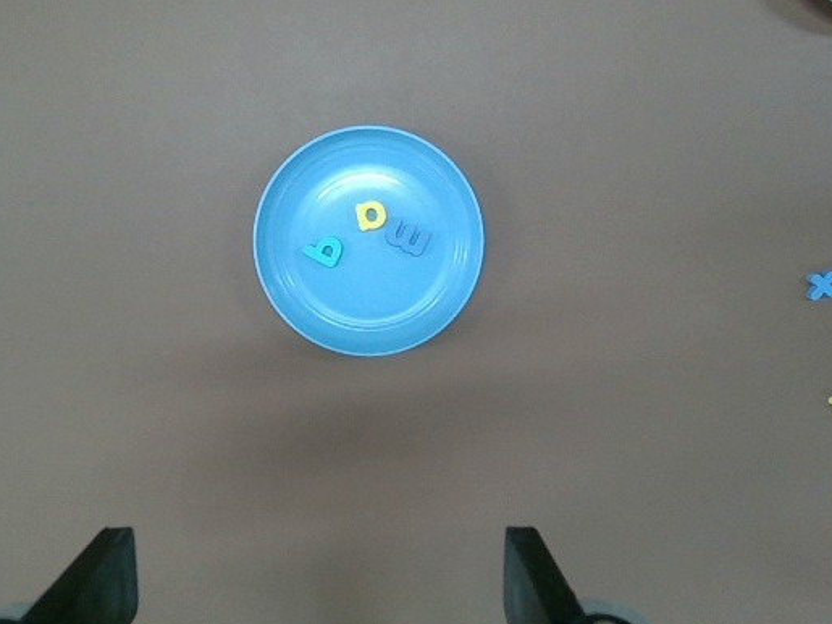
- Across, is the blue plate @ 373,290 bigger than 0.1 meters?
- Yes
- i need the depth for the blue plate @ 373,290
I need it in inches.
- The distance from the camera to the blue plate @ 373,290 is 22.1 inches.
